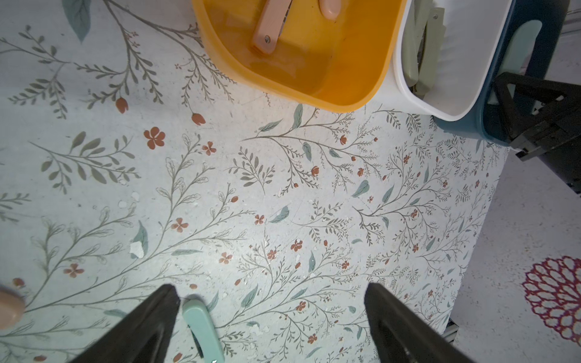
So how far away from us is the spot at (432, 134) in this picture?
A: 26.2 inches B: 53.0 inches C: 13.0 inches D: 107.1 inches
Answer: C
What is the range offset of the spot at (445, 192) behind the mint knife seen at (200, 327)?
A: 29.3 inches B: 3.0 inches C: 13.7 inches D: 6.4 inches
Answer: D
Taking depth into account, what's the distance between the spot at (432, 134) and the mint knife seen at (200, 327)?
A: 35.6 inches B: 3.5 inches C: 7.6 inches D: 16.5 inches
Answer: D
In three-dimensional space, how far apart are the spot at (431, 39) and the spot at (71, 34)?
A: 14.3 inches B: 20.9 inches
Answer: A
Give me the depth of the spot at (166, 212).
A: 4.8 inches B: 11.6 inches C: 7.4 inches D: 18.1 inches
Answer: C
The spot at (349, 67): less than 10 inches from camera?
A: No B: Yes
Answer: B
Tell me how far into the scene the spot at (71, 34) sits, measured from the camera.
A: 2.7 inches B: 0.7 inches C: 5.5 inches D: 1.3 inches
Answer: C
